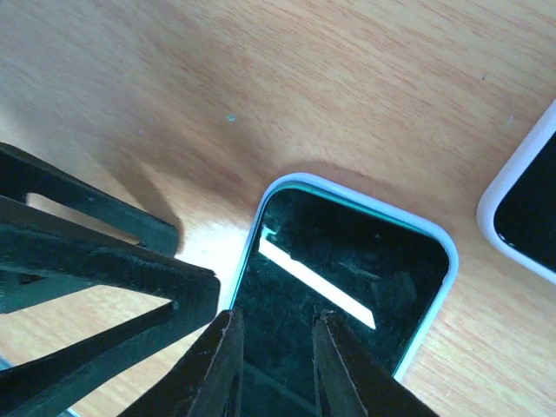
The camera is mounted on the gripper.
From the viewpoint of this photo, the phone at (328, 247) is 134 mm away.
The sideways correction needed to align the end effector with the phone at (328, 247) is 20 mm to the right.
